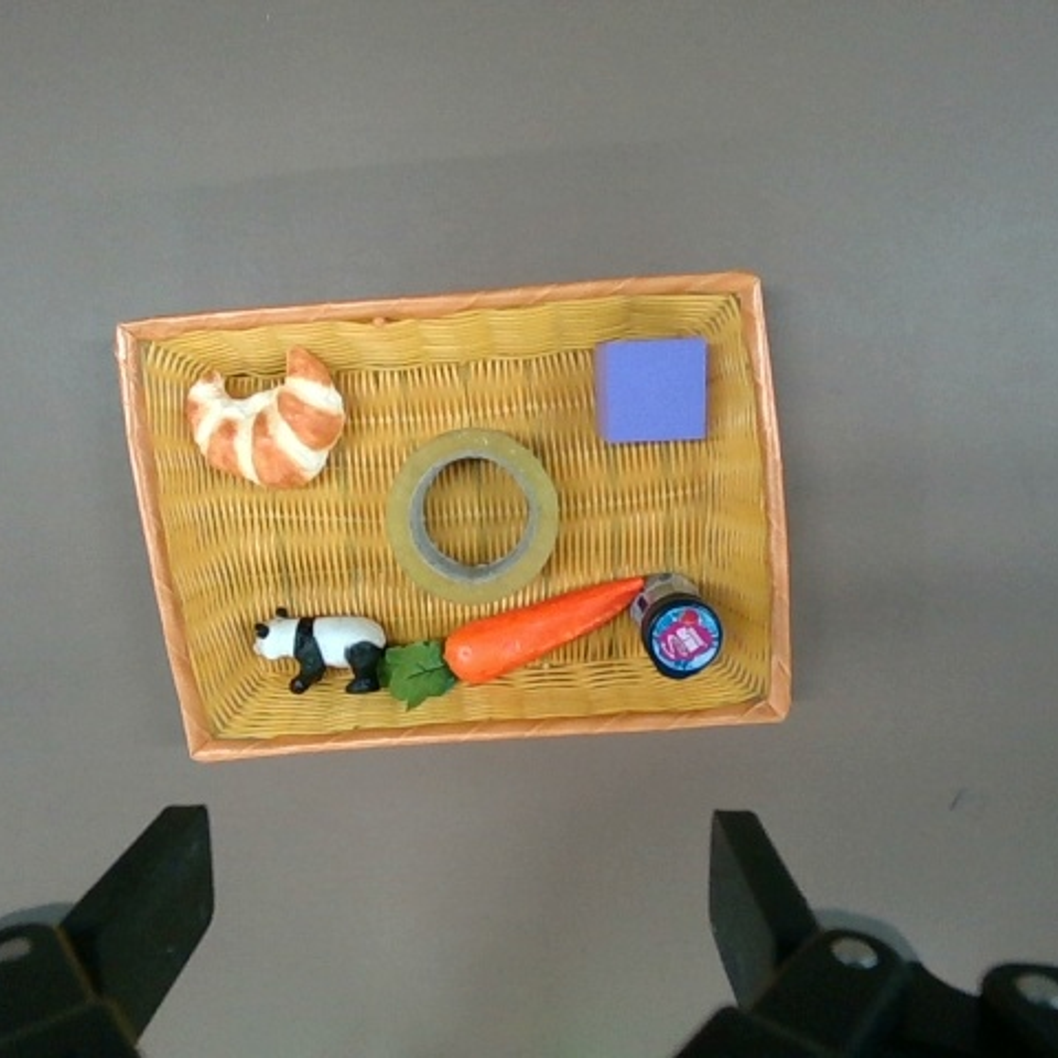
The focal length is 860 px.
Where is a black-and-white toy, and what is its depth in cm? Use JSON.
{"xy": [322, 644], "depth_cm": 57.6}
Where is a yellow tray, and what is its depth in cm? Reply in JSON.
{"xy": [435, 364], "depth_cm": 57.8}
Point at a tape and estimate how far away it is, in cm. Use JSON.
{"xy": [455, 583], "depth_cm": 55.1}
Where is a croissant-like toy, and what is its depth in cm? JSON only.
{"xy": [274, 439], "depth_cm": 53.7}
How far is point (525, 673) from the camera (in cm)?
59.5
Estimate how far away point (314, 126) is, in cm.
55.8
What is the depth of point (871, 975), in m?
0.100
